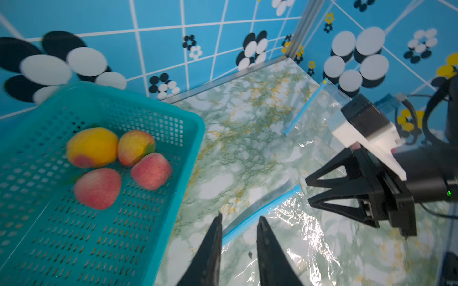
Relative to the pink peach at <151, 172>, tell me if the teal basket at <65, 243> is right or left in the image. left
Down or up in the picture: which way must the teal basket at <65, 243> go to end up at the pink peach at <151, 172>? up
If the camera-carrying gripper advances 9 inches, do the fingertips stop short of the point even with the teal basket at <65, 243>? Answer yes or no. no
